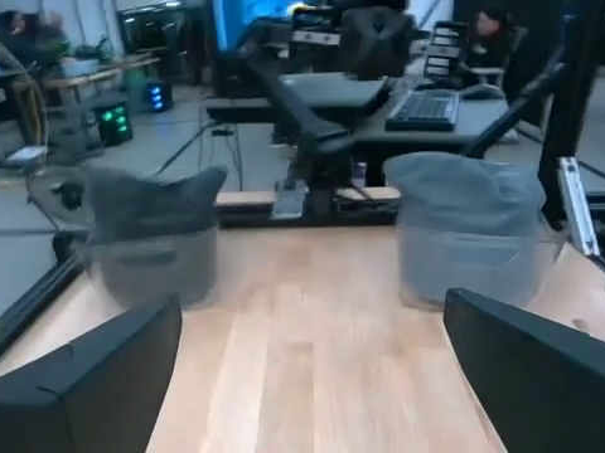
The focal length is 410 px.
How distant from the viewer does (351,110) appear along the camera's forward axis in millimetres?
1042

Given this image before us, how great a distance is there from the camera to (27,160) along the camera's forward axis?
4202 mm

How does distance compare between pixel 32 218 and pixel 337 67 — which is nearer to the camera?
pixel 337 67

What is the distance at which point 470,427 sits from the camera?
350 mm

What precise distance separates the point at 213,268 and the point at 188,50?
19.069 ft

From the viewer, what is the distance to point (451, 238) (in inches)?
17.33

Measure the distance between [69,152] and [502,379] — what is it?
5.334 m

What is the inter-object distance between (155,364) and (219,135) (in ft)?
3.897

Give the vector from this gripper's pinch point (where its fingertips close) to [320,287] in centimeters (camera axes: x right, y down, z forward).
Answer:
(2.2, 6.1, 43.3)

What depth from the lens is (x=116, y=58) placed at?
5.046 meters

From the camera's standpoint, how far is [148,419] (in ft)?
0.273

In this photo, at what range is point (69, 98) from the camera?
4571 mm

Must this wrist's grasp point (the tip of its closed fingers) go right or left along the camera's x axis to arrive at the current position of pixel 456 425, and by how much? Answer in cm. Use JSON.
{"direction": "right", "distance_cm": 12.8}

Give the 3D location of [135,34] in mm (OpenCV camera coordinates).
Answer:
(-2163, -2489, 5118)

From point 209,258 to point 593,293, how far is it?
465mm

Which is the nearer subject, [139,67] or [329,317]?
[329,317]

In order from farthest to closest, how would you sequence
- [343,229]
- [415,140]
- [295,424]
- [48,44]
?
[48,44] → [415,140] → [343,229] → [295,424]

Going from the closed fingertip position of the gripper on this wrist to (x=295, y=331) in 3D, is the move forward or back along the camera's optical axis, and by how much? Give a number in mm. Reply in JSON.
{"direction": "forward", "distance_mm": 353}

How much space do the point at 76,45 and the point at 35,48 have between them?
0.535 m

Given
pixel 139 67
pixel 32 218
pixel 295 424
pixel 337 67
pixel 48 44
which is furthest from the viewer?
pixel 139 67

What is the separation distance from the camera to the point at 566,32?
22.90 inches

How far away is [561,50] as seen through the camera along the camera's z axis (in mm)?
593

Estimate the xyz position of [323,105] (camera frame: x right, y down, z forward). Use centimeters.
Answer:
(5.0, -30.2, 102.2)

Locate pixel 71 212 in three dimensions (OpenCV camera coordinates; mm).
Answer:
(-1481, -93, 2495)

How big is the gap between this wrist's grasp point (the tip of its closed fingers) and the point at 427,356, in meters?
0.358

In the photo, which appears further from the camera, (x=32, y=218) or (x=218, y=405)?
(x=32, y=218)

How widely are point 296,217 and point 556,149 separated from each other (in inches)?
16.03
